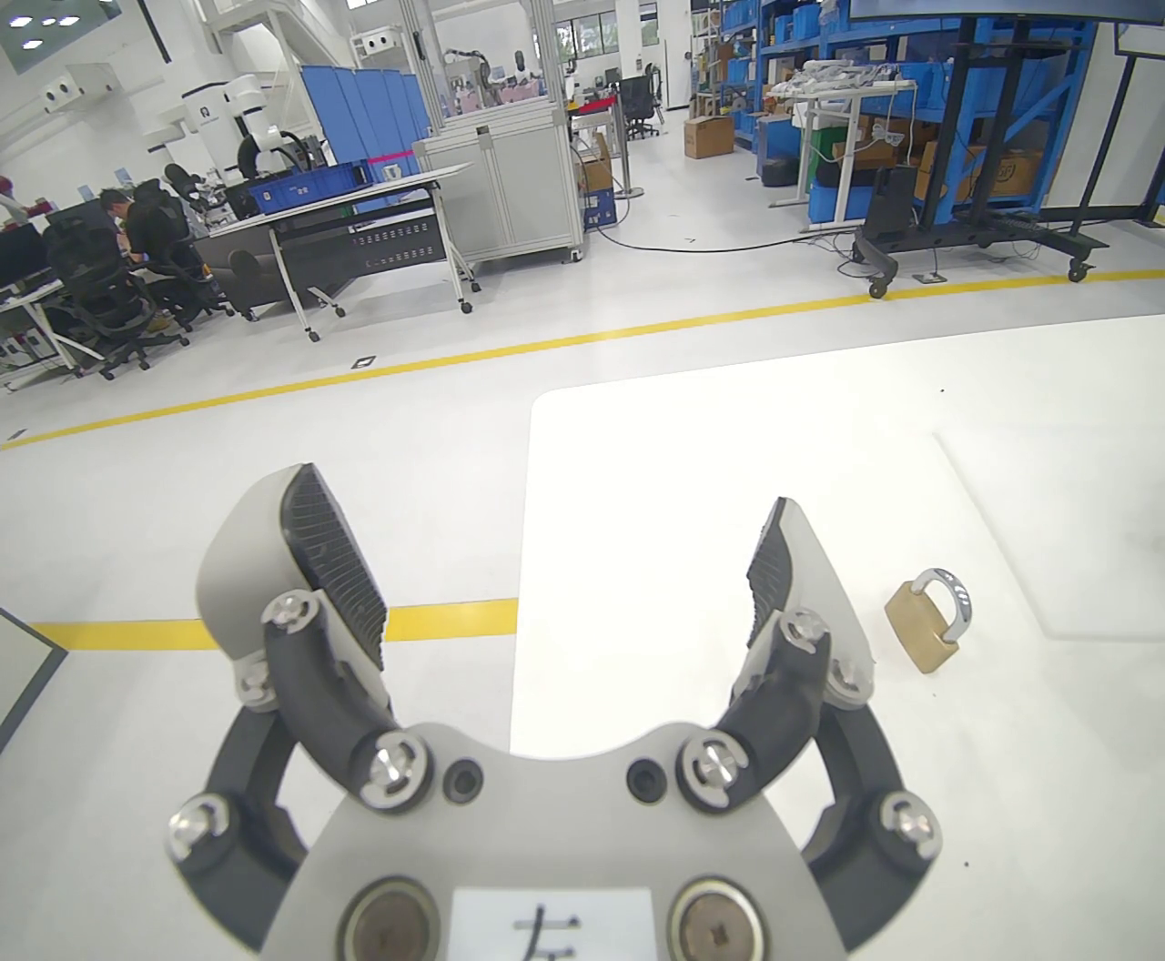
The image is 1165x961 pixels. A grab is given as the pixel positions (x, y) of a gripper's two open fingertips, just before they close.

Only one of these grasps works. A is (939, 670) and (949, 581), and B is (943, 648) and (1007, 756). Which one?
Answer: A

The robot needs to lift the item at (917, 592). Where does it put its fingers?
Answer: [[895, 563], [971, 668]]

